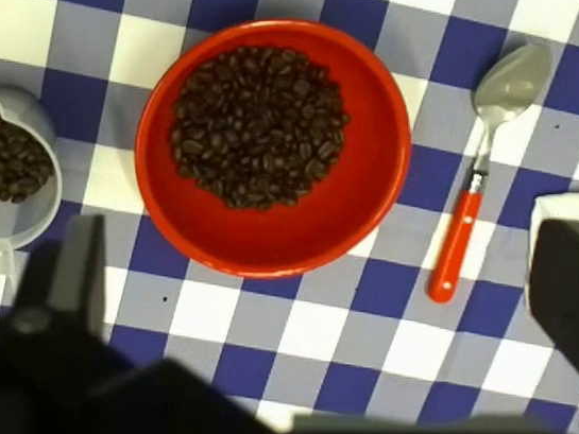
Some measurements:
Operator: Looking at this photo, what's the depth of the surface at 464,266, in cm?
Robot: ~58.0 cm
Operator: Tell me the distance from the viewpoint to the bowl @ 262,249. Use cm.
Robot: ~50.3 cm
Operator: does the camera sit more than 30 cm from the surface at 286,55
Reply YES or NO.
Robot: YES
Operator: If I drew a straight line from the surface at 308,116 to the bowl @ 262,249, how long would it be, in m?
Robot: ~0.090 m
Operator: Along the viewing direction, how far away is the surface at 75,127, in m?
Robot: ~0.484 m
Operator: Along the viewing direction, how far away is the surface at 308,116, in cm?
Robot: ~49.0 cm
